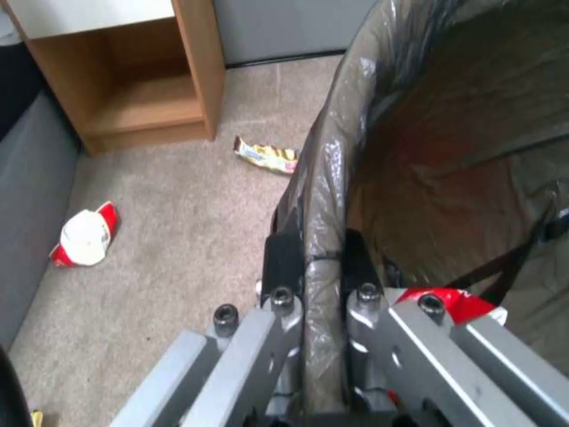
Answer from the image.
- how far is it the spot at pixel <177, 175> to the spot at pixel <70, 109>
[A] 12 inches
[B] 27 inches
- A
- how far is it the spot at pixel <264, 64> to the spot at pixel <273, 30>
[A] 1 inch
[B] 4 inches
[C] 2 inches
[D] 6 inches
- B
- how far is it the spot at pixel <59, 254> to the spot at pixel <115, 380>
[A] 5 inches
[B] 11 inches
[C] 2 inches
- B
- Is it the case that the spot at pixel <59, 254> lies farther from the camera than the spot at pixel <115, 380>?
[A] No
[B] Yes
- B
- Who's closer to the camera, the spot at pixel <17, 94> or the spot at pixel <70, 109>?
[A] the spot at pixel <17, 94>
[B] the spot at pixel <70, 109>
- A
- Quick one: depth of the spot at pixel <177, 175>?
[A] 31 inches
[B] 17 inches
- A
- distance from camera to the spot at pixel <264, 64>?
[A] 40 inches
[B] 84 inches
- A
